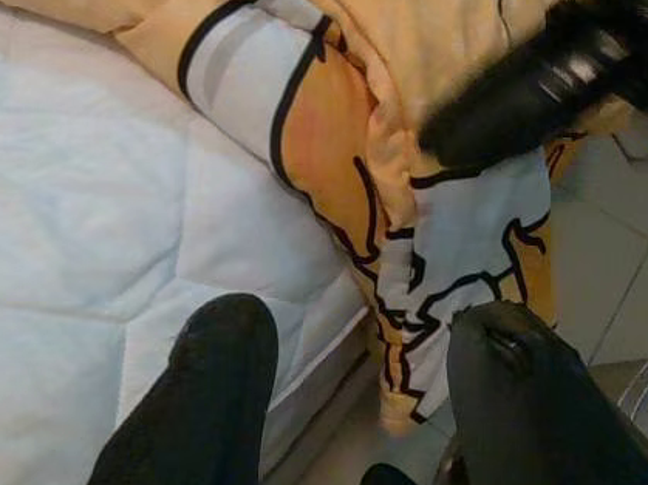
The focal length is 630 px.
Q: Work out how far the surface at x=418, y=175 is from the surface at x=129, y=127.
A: 15.4 cm
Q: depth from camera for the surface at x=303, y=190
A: 33.7 cm
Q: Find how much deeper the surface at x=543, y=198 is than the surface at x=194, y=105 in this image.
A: 8.9 cm
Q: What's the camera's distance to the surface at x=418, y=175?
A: 34.4 cm
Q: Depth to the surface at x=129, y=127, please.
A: 32.8 cm
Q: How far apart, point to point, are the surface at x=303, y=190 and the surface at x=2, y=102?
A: 16.1 cm
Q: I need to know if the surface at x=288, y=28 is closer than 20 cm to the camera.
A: No
